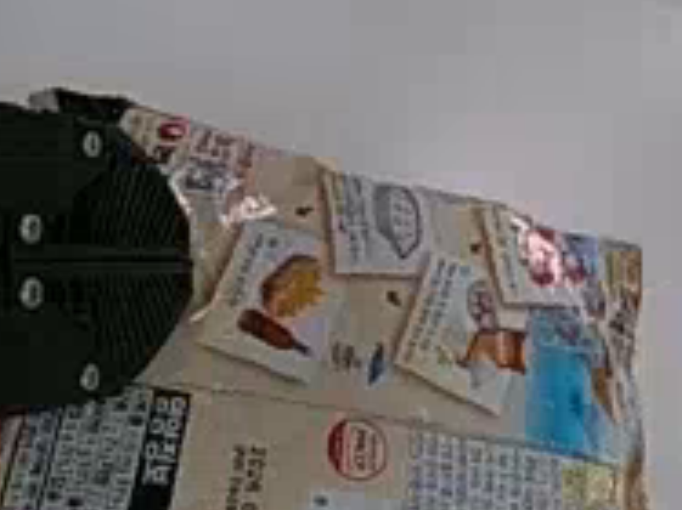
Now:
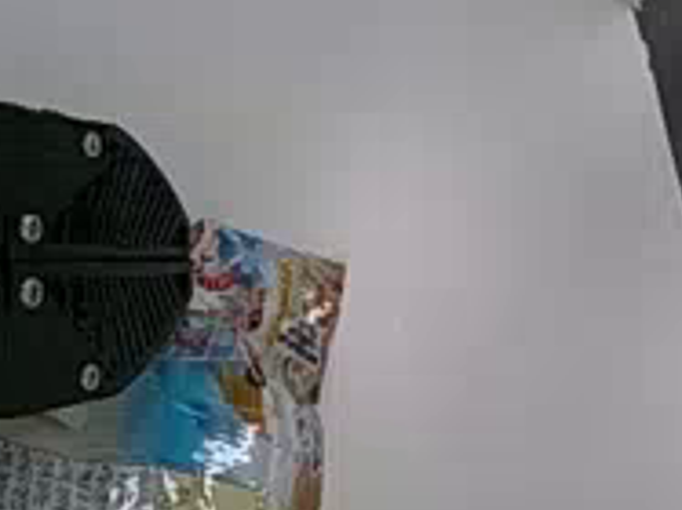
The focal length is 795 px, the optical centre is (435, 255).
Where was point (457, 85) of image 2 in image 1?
[618, 99]
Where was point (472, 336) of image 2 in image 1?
[669, 325]
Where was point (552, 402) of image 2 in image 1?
out of view
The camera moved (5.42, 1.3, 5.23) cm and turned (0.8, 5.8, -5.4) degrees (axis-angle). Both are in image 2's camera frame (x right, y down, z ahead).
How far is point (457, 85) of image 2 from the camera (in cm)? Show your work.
Same point in image 1: (618, 99)
Lens distortion: small
Corrected for the turn = (618, 99) rotated by (-0.8, -5.8, 5.4) degrees = (548, 127)
Disparity in x = 548 - 457 = 91 px
Pixels from centre = 548 - 435 = 113 px
Depth = (focal length · move right - pixels from centre · move ahead) / disparity = (795 · 5.42 - 113 · 5.23) / 91 = (4308.9 - 590.99) / 91 = 3717.91 / 91 = 40.9 cm
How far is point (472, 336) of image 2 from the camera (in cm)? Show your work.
Same point in image 1: (669, 325)
Lens distortion: small
Corrected for the turn = (669, 325) rotated by (-0.8, -5.8, 5.4) degrees = (576, 352)
Disparity in x = 576 - 472 = 104 px
Pixels from centre = 576 - 435 = 141 px
Depth = (focal length · move right - pixels from centre · move ahead) / disparity = (795 · 5.42 - 141 · 5.23) / 104 = (4308.9 - 737.43) / 104 = 3571.47 / 104 = 34.3 cm
